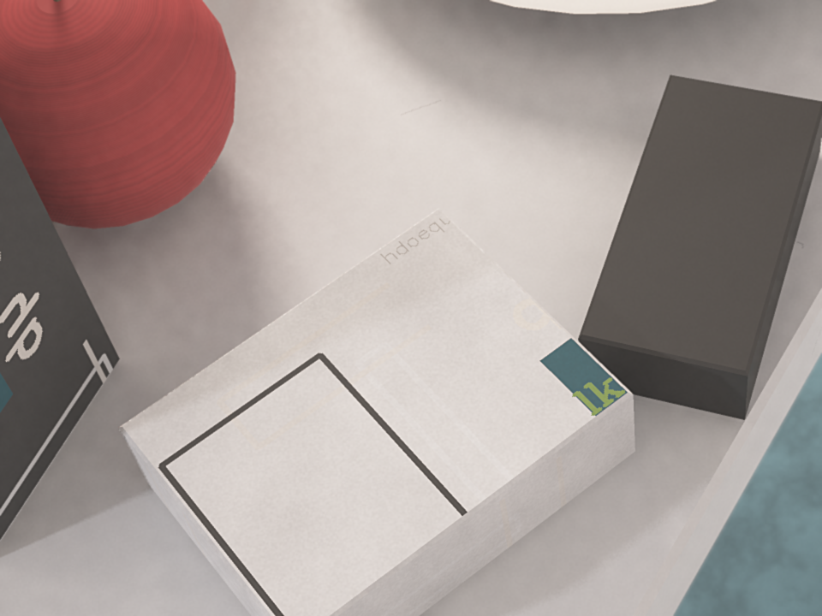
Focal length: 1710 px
1. I'm wondering how far point (x=753, y=364) is from the box at pixel (x=705, y=245).
[A] 2.0cm [B] 3.1cm
[B]
2. Find out if the box at pixel (x=705, y=245) is farther than 20cm from the camera
[A] No [B] Yes
[B]
3. How far off is point (x=508, y=545) from whoever took this picture?
[A] 27.0cm [B] 19.1cm [C] 38.1cm [D] 53.9cm
[C]
4. Who's farther from the camera here, point (x=487, y=51) or point (x=634, y=258)?
[A] point (x=487, y=51) [B] point (x=634, y=258)
[A]
5. i need the depth for point (x=753, y=364)
[A] 62.2cm [B] 38.5cm
[B]
